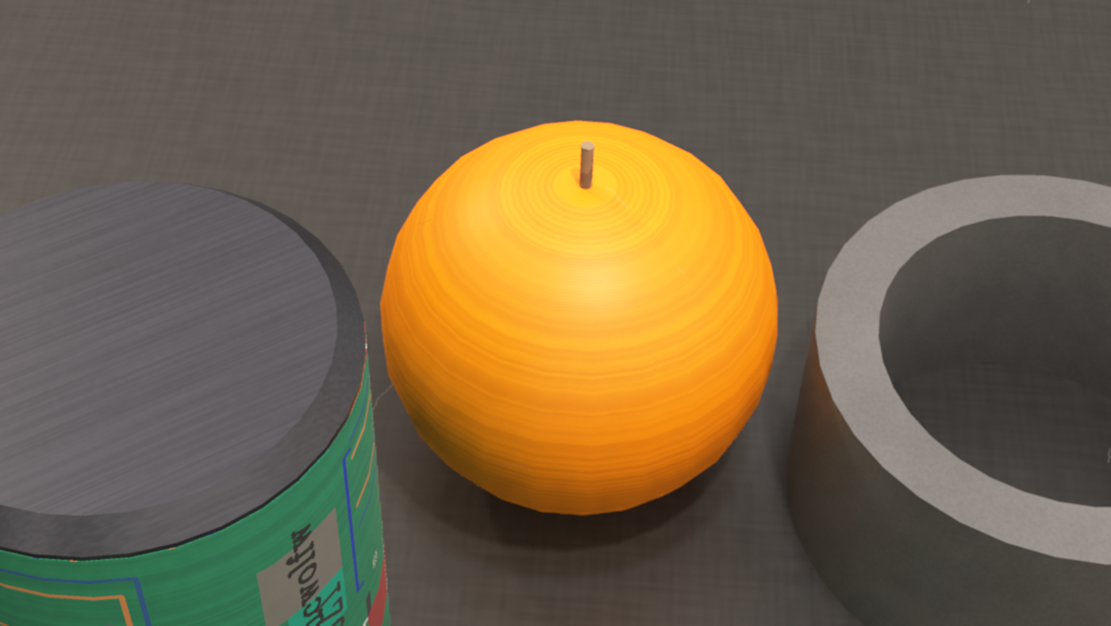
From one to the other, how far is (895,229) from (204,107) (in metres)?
0.191

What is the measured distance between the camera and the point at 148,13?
48.5cm

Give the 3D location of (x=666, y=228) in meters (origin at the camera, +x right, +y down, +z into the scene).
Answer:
(0.021, -0.016, 0.331)

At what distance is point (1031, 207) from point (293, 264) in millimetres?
175

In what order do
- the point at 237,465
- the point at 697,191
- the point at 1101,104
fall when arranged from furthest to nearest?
the point at 1101,104, the point at 697,191, the point at 237,465

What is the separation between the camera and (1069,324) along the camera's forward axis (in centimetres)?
39.3

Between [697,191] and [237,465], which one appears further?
[697,191]

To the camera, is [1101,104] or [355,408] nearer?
[355,408]

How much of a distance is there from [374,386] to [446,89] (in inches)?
4.09

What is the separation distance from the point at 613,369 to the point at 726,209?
0.144 ft

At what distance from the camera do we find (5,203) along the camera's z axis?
17.08 inches

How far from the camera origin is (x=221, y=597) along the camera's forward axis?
0.834 feet

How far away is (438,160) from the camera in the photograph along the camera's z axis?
1.470 ft

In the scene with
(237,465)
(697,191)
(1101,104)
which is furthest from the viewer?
(1101,104)

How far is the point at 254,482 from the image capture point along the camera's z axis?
245mm

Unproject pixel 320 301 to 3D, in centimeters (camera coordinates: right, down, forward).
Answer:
(-3.6, -0.2, 26.6)

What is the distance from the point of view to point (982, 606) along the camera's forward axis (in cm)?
33.0

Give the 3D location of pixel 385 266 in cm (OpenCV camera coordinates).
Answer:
(-4.1, -1.1, 42.3)

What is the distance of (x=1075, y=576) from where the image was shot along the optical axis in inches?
12.44

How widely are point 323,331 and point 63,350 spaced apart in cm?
3.8

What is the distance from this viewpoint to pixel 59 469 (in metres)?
0.244
